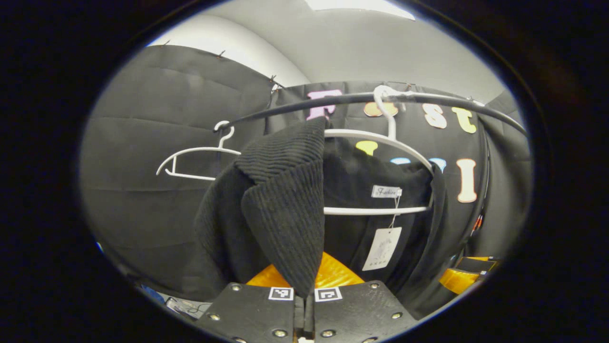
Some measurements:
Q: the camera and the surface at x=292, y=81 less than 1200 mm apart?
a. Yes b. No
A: b
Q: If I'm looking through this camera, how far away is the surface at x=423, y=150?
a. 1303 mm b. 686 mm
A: b
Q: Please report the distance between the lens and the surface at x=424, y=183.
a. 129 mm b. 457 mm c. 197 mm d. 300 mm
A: c
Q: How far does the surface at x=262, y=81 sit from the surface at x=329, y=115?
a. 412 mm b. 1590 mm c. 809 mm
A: c
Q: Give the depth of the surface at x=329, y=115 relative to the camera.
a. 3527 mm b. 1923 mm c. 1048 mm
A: c
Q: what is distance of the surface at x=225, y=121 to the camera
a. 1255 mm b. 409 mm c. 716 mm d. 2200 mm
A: b
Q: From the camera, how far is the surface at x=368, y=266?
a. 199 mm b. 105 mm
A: a
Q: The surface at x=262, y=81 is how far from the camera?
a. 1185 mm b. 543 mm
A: a
